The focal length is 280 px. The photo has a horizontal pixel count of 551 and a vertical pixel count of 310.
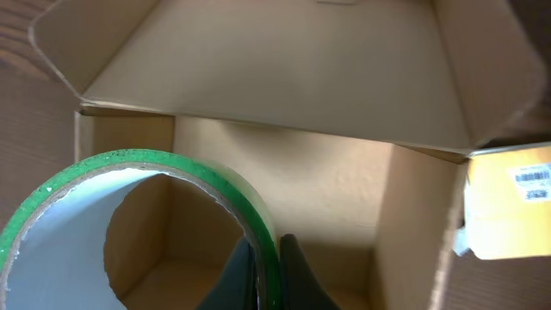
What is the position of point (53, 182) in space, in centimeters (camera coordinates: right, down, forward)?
(-6.4, 0.8, 8.1)

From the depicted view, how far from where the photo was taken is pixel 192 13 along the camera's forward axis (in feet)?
0.61

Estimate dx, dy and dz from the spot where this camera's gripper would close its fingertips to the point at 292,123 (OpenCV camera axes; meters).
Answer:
(0.009, -0.049, 0.039)

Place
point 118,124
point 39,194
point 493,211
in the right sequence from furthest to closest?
point 493,211, point 118,124, point 39,194

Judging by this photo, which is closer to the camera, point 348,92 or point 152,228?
point 348,92

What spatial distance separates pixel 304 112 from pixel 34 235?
113mm

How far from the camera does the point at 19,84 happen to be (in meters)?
0.26

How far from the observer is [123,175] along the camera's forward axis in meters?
0.09

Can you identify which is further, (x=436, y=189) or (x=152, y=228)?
(x=152, y=228)

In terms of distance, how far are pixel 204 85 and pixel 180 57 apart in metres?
0.03

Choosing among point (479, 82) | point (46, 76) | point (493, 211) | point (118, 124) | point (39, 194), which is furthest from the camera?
point (46, 76)

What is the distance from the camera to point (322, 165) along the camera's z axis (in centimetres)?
23.0

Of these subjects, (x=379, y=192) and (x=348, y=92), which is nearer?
(x=348, y=92)

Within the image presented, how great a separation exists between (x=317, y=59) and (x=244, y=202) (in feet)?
0.36

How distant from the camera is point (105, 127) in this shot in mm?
158

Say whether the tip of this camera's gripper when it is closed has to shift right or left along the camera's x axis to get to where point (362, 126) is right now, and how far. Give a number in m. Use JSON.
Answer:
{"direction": "right", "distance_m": 0.043}

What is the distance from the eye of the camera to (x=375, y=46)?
17.0 cm

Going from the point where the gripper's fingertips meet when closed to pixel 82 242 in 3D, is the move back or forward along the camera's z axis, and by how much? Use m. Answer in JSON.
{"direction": "forward", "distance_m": 0.019}

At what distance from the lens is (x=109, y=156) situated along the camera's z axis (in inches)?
3.25

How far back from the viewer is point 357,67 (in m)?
0.16

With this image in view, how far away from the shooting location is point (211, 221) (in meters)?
0.25

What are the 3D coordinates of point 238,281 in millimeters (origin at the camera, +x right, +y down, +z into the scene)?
(-8, 31, 67)

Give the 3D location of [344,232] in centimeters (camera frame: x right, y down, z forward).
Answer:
(6.0, 6.6, 23.4)

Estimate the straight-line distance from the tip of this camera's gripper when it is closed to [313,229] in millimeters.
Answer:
150

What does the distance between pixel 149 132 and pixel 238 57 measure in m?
0.09

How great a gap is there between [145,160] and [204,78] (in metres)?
0.08

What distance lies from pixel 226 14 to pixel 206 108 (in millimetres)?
86
